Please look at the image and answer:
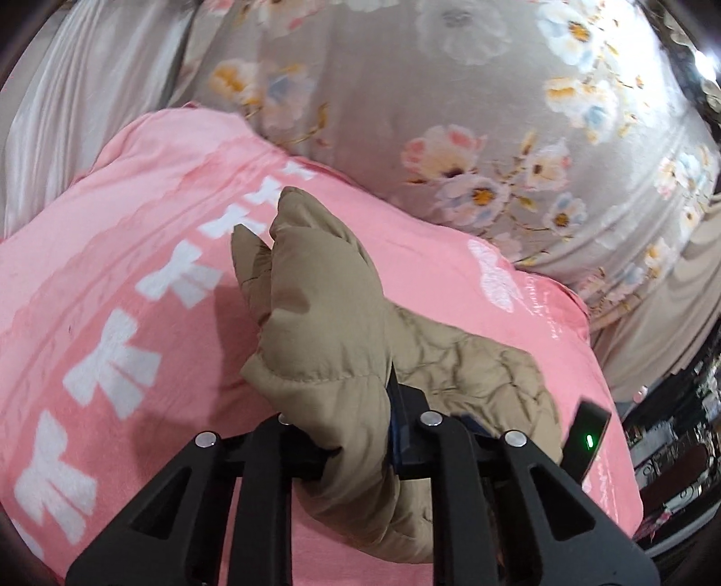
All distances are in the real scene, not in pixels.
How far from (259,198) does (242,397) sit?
16.31 inches

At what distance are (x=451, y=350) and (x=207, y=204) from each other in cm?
46.7

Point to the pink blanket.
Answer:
[134, 225]

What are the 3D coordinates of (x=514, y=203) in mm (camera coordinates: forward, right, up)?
(714, 463, 266)

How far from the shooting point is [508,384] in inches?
12.72

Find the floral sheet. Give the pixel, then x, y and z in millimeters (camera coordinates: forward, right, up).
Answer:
(405, 90), at (501, 102, 456)

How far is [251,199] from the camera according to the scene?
0.50 meters

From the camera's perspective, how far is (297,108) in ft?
1.90

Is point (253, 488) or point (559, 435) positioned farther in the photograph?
point (559, 435)

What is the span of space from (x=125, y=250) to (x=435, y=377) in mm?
439

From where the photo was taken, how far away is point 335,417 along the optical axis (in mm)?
73

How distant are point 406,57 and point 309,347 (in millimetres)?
655

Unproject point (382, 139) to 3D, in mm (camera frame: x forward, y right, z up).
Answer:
(603, 54, 374)

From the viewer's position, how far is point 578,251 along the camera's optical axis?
2.432ft

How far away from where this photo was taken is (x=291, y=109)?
1.907ft

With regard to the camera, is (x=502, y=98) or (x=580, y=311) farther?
(x=580, y=311)

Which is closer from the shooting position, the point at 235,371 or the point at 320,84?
the point at 235,371

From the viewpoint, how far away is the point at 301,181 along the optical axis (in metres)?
0.61

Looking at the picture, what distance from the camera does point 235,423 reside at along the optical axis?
0.704 ft
